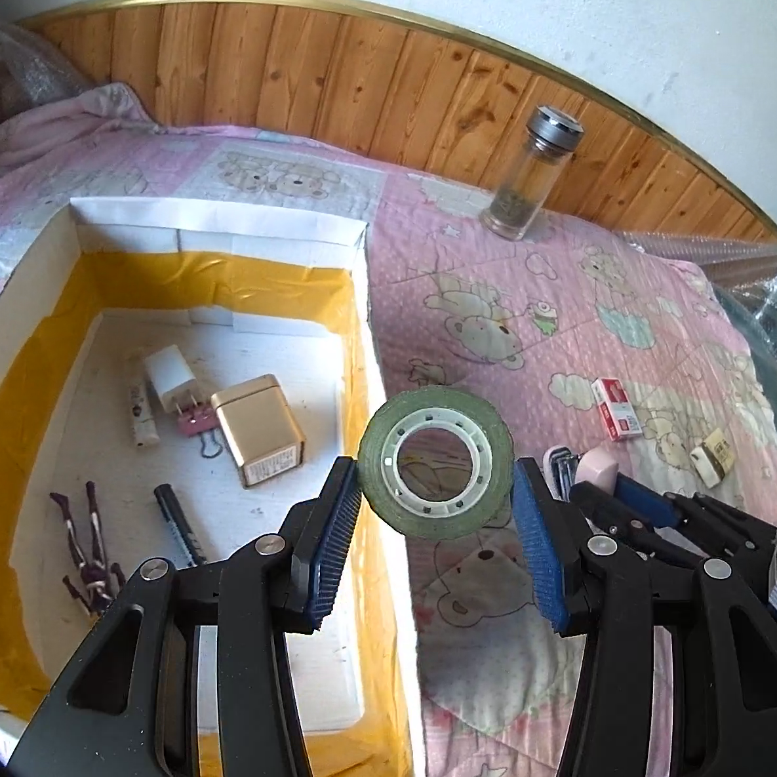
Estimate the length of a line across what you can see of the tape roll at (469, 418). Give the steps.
True size ≈ 4.8 cm
Edge pixels: (435, 386), (435, 539)
Size in pixels = 539 - 386 = 153 px
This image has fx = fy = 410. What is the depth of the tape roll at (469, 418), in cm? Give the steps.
Depth = focal length · true size / size in pixels = 410 · 4.8 / 153 = 12.9 cm
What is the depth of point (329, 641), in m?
0.197
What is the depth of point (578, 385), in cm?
40.2
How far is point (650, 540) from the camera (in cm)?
16.1
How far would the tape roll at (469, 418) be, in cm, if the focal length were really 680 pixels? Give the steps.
Depth = focal length · true size / size in pixels = 680 · 4.8 / 153 = 21.3 cm
